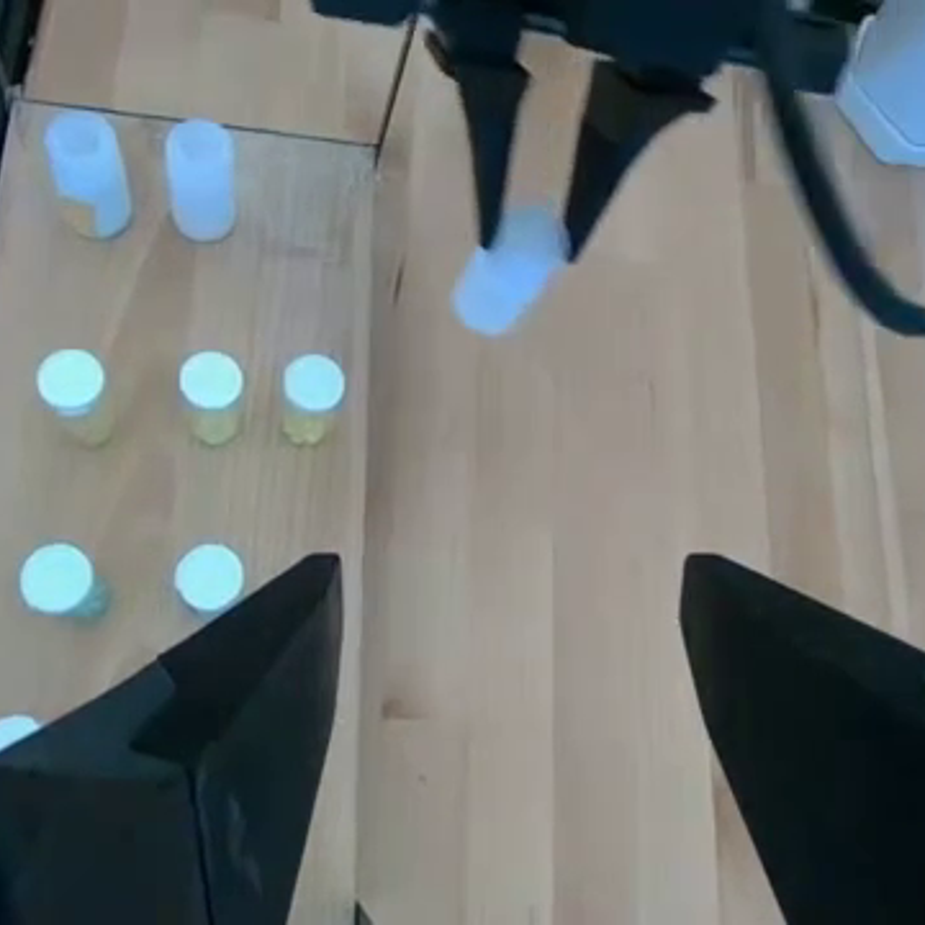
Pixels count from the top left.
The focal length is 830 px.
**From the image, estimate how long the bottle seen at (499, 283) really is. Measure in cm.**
6.0

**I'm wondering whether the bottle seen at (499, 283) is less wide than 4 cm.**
Yes

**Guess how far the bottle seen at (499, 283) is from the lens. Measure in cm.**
33.9

